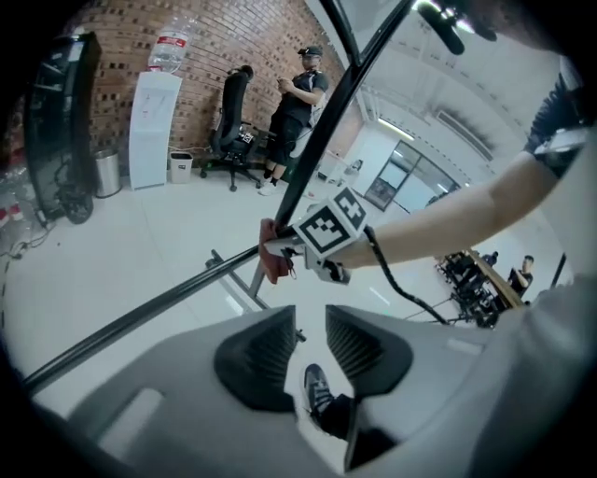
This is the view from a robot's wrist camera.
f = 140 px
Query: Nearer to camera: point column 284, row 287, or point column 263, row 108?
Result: Pretty sure it's point column 284, row 287.
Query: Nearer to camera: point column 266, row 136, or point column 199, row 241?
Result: Pretty sure it's point column 199, row 241.
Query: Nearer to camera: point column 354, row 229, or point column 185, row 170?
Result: Pretty sure it's point column 354, row 229.
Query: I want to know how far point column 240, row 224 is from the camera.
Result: Roughly 92.5 cm from the viewpoint.
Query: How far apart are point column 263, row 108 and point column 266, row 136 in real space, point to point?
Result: I get 72.3 cm.
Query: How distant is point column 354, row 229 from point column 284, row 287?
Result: Straight line: 62.6 cm.
